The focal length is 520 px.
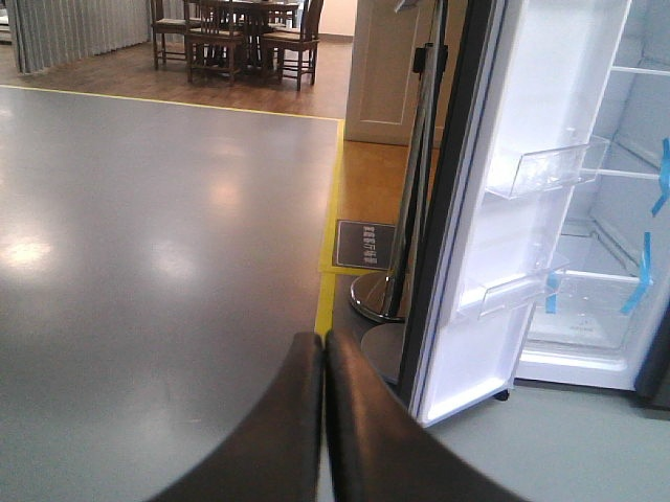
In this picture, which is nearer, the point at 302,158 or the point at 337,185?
the point at 337,185

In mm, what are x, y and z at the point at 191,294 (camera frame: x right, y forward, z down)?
(-456, 1800, 229)

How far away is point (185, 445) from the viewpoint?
1233mm

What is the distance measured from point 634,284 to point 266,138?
8.624 feet

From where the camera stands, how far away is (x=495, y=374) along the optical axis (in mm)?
1348

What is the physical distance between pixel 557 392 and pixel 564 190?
26.77 inches

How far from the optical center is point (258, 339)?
159.9 centimetres

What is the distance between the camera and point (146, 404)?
52.74 inches

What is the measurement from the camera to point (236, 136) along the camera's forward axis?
357.2cm

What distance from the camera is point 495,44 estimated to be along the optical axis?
85.3 centimetres

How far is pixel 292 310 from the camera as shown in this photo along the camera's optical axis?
5.753 ft

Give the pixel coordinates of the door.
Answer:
(523, 209)

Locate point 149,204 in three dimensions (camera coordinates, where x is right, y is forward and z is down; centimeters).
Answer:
(-82.1, 246.2, -11.5)

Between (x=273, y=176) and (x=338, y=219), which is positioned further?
(x=273, y=176)

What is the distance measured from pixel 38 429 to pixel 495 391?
1133 mm

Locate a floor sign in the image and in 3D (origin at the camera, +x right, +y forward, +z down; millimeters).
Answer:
(365, 244), at (188, 2237, 68)

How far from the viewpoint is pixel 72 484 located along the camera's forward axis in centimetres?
112.0

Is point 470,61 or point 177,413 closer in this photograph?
point 470,61

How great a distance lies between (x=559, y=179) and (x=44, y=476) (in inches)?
48.97
